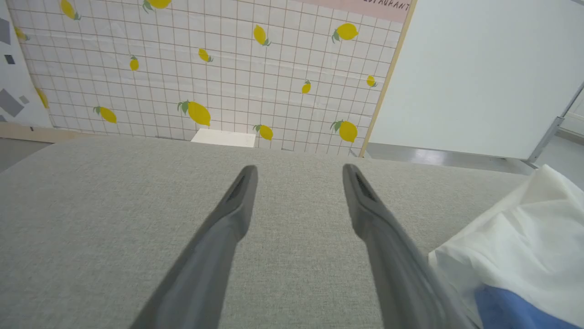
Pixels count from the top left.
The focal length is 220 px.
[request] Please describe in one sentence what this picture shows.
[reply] The picture shows two dark gripper fingers above a grey, textured surface, with a crumpled white and blue cloth-like item at the right and a gridded backdrop decorated with lemons behind.
[request] What distance separates point x=449, y=190 from the point near x=515, y=241? I need it in cm.
[reply] Roughly 19.1 cm.
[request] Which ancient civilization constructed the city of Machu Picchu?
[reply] Machu Picchu was constructed by the Inca civilization.
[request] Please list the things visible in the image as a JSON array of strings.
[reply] ["gripper fingers", "grey textured surface", "crumpled white and blue cloth-like item", "gridded backdrop with lemons", "plain white panel"]
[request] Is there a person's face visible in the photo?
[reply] No, there is no person's face visible in the photo.
[request] Can you see whether point x=492, y=115 or point x=112, y=53 is farther from the camera?
[reply] Farther: point x=492, y=115
[request] How far away does point x=449, y=190 sit from the point where this was shot? I need it in cm.
[reply] It's about 35.6 cm away.
[request] Would you say the point near x=515, y=241 lies more than 30 cm from where the camera is?
[reply] no
